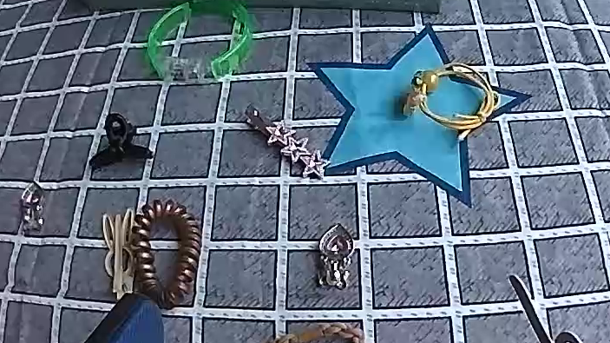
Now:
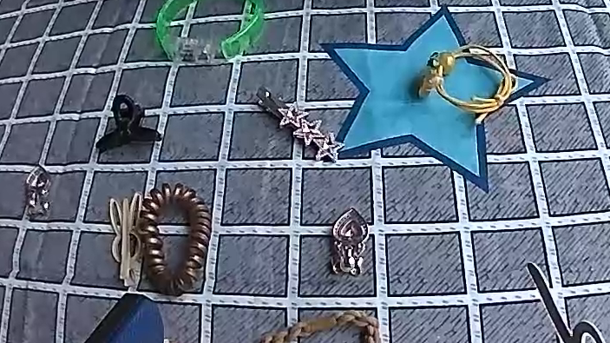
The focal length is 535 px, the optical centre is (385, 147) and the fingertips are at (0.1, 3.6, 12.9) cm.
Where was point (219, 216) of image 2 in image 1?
[209, 232]
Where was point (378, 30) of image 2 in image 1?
[364, 49]
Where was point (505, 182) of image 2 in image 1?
[487, 196]
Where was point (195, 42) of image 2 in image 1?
[186, 61]
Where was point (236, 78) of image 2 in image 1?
[225, 97]
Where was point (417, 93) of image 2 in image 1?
[402, 110]
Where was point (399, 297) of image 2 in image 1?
[384, 309]
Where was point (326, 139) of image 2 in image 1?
[313, 156]
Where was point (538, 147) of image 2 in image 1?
[520, 162]
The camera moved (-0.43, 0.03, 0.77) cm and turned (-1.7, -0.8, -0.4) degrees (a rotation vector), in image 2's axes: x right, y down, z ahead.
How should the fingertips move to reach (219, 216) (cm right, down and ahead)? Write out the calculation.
Match in image 1: (209, 232)
Lens distortion: small
Corrected for the turn = (209, 232) rotated by (1.7, 0.8, 0.4) degrees = (217, 214)
Parallax in x = 217 - 219 = -2 px, too small to triangulate
Estimated depth ≈ 27.3 cm
Right of the camera ≈ -8.8 cm
Down from the camera ≈ 3.7 cm
From the fingertips = (right, down, depth) - fingertips = (-8.8, 3.7, 27.3) - (0.1, 3.6, 12.9) = (-8.9, 0.1, 14.4) cm
Between the fingers? no
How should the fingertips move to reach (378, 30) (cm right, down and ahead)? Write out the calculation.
Match in image 1: (364, 49)
Lens distortion: small
Corrected for the turn = (364, 49) rotated by (1.7, 0.8, 0.4) degrees = (372, 32)
Parallax in x = 372 - 378 = -6 px, too small to triangulate
Estimated depth ≈ 34.3 cm
Right of the camera = (x - centre x) × depth / focal length = (378 - 385) × 34.3 / 535 = -0.4 cm
Down from the camera = (y - centre y) × depth / focal length = (30 - 147) × 34.3 / 535 = -7.5 cm
From the fingertips = (right, down, depth) - fingertips = (-0.4, -7.5, 34.3) - (0.1, 3.6, 12.9) = (-0.5, -11.1, 21.4) cm
Between the fingers? no
